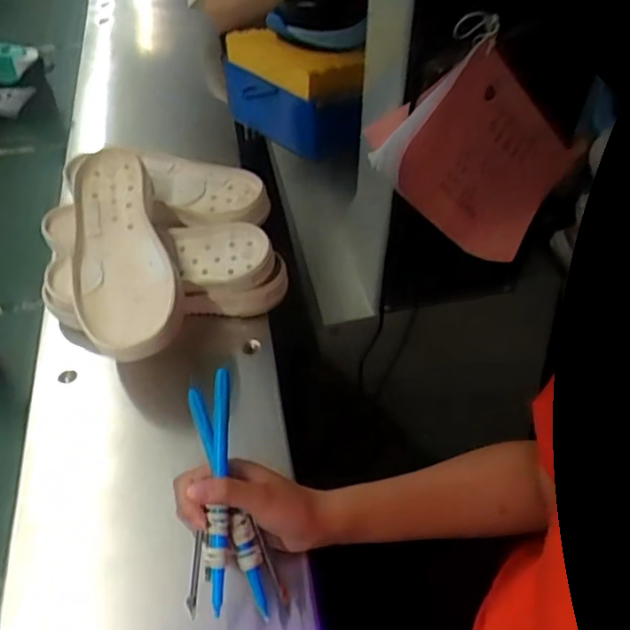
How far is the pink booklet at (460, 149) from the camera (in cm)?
51.0
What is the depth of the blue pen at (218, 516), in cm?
43.2
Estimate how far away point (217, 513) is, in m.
0.419
